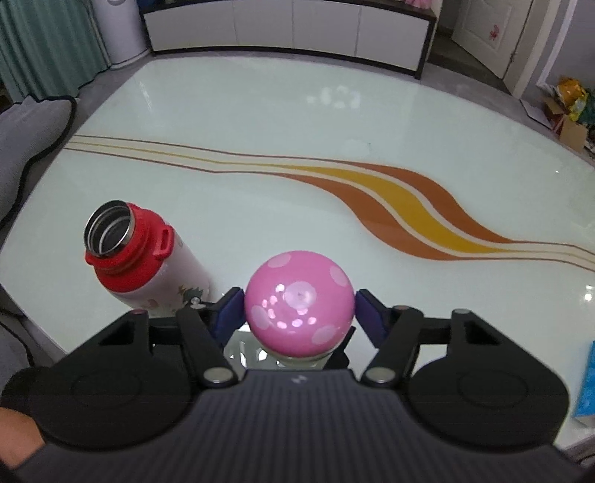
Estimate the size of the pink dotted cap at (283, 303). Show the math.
True size ≈ 5.6 cm
Opposite edges: (244, 302), (354, 305)
Size in pixels = √((354 − 244)² + (305 − 302)²) = 110 px
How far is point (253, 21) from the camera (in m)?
1.27
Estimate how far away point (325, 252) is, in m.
0.30
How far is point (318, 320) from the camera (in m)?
0.12
